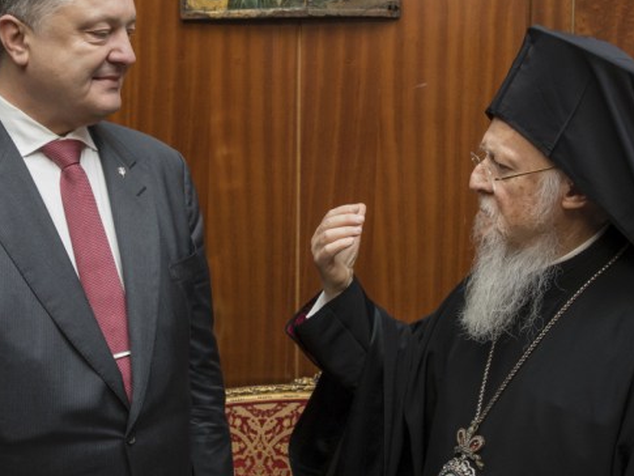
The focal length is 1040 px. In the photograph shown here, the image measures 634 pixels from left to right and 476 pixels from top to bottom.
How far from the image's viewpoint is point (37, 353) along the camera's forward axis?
83.1 inches

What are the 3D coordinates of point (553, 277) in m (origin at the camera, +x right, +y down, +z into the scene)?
(0.51, 0.09, 2.27)

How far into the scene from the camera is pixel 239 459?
319cm

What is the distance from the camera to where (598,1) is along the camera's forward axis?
11.4 feet

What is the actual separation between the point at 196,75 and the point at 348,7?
0.58 m

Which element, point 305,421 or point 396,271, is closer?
point 305,421

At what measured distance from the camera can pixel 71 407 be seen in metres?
2.13

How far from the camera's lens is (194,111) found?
3666 millimetres

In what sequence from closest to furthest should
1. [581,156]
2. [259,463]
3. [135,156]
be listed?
1. [581,156]
2. [135,156]
3. [259,463]

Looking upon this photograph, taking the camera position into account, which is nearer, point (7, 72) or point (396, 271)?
point (7, 72)

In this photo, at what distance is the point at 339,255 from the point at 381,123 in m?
1.34

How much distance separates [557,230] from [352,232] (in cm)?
44

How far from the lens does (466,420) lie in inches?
90.5

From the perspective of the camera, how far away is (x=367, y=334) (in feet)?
8.18

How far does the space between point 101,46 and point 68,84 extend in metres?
0.11

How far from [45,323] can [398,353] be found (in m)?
0.87

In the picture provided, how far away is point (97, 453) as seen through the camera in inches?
85.4

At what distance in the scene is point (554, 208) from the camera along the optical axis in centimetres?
218

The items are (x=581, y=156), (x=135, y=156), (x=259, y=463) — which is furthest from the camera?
(x=259, y=463)

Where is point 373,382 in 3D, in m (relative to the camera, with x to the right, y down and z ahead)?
(0.13, 0.34, 2.50)

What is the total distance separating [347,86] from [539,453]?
1834 mm

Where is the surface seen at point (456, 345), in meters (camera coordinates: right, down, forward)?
(0.33, 0.25, 2.45)
